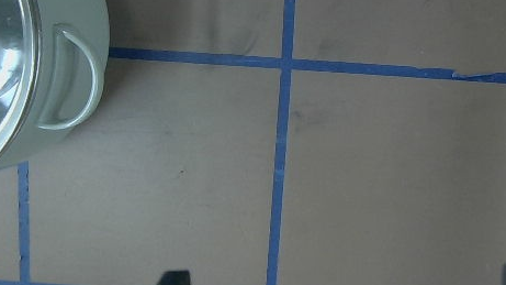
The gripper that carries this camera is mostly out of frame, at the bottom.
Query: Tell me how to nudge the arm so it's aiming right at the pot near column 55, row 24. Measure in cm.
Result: 19.2 centimeters to the left, 8.6 centimeters up
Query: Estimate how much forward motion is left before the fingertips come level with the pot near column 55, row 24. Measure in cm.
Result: 21.5 centimeters
